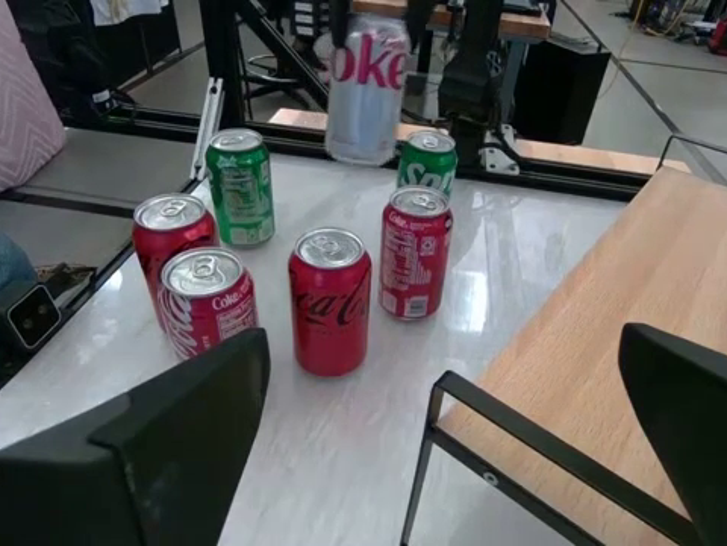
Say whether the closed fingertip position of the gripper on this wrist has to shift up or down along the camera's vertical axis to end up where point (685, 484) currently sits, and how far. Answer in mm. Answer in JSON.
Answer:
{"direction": "down", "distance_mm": 19}

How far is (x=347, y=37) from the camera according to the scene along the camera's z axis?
0.403 metres

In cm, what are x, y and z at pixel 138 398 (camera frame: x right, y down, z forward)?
(-3.3, 1.9, 7.6)

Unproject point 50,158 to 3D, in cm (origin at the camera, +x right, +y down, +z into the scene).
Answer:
(-157.0, -57.7, 258.2)

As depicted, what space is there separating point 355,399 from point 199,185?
40.8 cm

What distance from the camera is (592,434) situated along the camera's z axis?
223 mm

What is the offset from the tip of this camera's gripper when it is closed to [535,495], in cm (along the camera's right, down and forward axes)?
(5.4, 7.6, 9.5)

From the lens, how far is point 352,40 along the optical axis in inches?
15.85

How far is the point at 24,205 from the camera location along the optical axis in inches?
87.06

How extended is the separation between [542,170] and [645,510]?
662 mm

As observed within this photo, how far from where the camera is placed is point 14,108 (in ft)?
7.777

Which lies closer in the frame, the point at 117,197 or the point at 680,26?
the point at 117,197

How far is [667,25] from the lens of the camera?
15.856ft

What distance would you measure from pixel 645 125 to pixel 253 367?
3.756 meters

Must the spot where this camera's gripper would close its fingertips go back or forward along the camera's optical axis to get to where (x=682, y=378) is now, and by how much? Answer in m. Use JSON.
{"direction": "back", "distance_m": 0.026}

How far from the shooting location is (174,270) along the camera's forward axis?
0.349 meters

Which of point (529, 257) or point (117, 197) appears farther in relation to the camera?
point (117, 197)

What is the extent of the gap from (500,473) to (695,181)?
0.380m

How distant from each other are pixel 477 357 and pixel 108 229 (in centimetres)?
200.4

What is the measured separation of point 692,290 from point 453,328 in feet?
0.738

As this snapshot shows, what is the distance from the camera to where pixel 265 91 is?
3.149m

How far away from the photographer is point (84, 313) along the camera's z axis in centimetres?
48.7

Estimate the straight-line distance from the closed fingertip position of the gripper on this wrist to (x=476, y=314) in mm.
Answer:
407

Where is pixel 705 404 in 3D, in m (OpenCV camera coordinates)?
(0.057, 0.022, 0.076)

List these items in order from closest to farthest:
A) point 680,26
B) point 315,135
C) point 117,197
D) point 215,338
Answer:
point 215,338
point 315,135
point 117,197
point 680,26

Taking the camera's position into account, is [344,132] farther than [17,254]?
No

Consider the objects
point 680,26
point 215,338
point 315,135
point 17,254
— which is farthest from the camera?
point 680,26
